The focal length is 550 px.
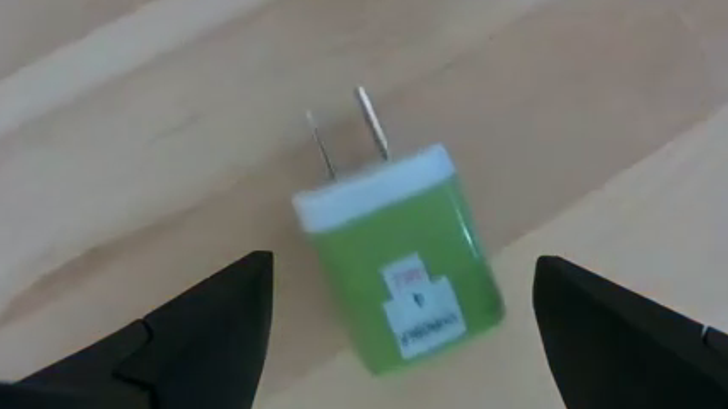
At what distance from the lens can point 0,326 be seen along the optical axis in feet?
0.396

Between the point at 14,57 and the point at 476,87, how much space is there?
10.7 cm

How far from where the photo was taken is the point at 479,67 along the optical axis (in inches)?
5.43

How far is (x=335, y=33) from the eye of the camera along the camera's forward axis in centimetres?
13.1

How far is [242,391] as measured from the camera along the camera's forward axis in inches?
3.48

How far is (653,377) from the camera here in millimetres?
72

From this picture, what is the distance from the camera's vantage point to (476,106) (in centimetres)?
13.8

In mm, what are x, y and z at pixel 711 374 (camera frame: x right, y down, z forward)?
(39, 19, 63)

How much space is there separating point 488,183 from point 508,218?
1.1 centimetres

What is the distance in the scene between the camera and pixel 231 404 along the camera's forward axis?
0.272 feet

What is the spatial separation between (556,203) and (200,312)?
0.099m

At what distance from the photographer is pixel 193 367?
0.223 ft

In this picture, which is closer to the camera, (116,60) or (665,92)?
(116,60)

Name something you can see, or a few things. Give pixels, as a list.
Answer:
- plug block (399, 259)

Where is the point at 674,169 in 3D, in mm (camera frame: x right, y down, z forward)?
(83, -9, 149)

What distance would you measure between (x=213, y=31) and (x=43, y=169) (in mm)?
49

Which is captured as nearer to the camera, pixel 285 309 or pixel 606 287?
pixel 606 287

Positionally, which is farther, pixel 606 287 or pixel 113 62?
pixel 113 62
